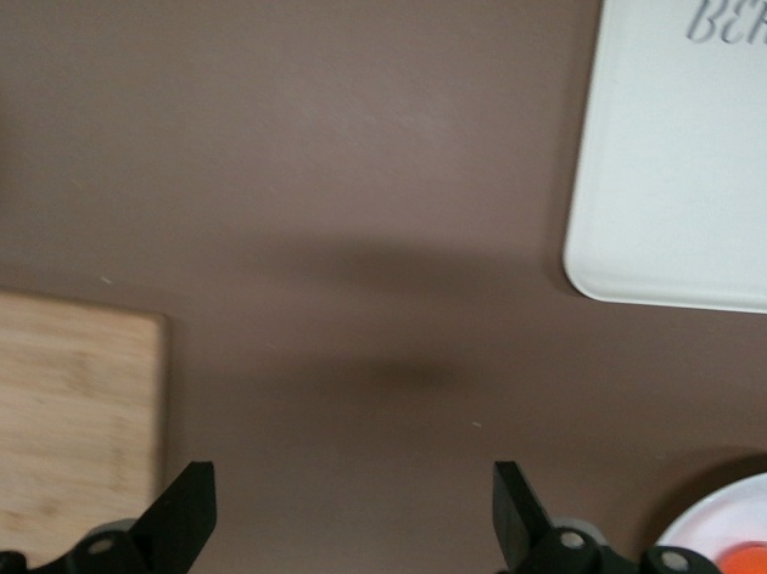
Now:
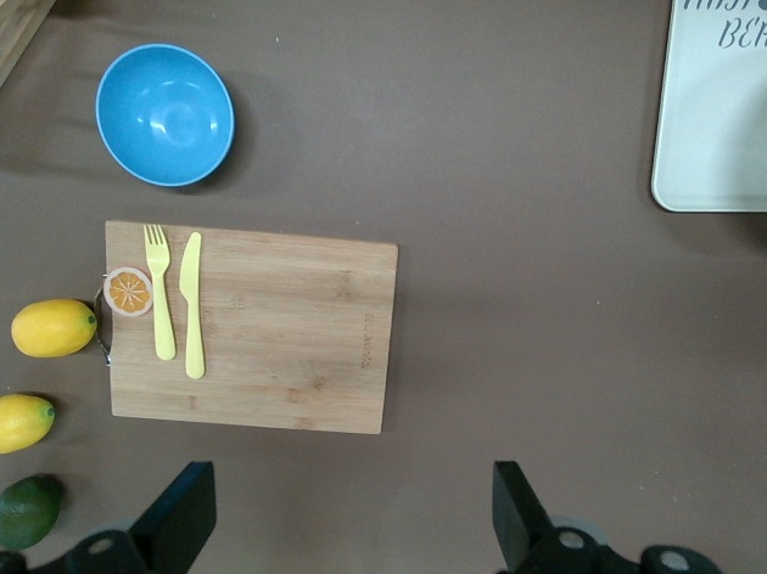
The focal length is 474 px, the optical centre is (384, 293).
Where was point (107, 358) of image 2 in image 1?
out of view
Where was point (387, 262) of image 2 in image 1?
[144, 344]
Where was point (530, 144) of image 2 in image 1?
[371, 177]
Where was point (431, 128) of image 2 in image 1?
[213, 143]
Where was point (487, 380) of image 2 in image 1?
[306, 518]
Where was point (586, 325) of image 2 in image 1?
[456, 454]
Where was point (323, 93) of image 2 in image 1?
[40, 76]
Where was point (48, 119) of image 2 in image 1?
out of view
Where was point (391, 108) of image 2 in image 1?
[149, 108]
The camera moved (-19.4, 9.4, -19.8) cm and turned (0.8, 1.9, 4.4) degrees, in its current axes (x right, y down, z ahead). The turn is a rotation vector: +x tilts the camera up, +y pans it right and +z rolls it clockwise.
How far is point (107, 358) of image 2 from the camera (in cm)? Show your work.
Match in image 1: out of view, so can't triangulate
Estimated depth ≈ 56.0 cm
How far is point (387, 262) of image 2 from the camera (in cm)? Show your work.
Match in image 1: (144, 344)
Lens distortion: small
With the camera's turn undone = (144, 344) rotated by (-0.8, -1.9, -4.4) degrees = (128, 371)
Shift in x = 128 - 387 = -259 px
Pixels from centre = 128 - 384 = -256 px
Depth = (focal length * move right - pixels from centre * move ahead) / shift = (474 * (-19.4) - (-256) * (-19.8)) / (-259) = (-9195.6 - 5068.8) / (-259) = -14264.4 / (-259) = 55.1 cm
